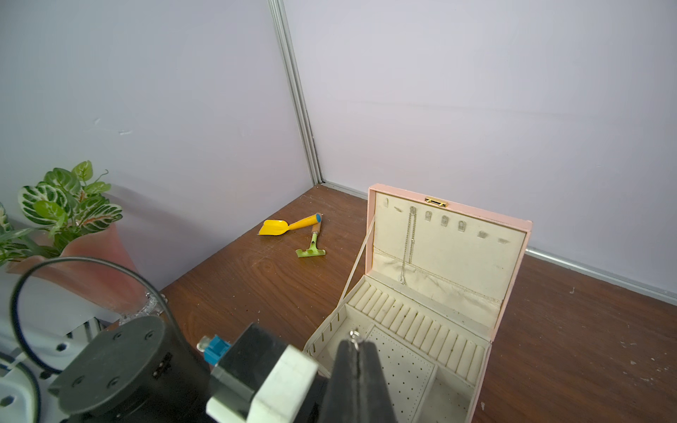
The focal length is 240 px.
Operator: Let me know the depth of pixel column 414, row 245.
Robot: 399 millimetres
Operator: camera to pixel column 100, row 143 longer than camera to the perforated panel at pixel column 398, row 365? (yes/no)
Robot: Yes
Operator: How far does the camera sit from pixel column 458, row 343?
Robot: 361 millimetres
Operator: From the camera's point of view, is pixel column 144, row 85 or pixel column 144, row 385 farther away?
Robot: Pixel column 144, row 85
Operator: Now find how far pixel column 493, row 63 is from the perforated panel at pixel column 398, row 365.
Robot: 520 millimetres
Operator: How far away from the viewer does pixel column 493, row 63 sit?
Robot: 445 millimetres
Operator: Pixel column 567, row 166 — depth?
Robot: 450 millimetres
